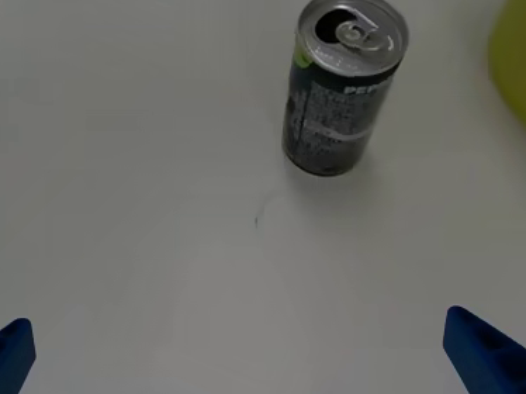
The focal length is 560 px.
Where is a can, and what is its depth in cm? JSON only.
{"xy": [343, 58], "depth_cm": 25.1}
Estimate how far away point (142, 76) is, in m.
0.359
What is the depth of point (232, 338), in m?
0.284
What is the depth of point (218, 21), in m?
0.385
